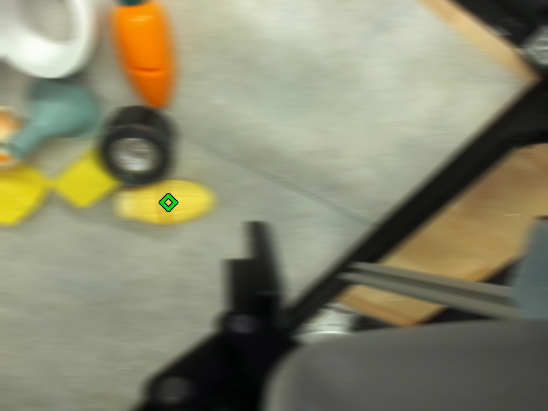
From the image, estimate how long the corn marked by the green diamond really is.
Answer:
The maximum extent of the corn marked by the green diamond is roughly 0.081 meters.
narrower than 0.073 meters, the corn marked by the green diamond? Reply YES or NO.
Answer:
YES
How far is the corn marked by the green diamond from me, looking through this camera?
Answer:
The camera is separated from the corn marked by the green diamond by 0.367 meters.
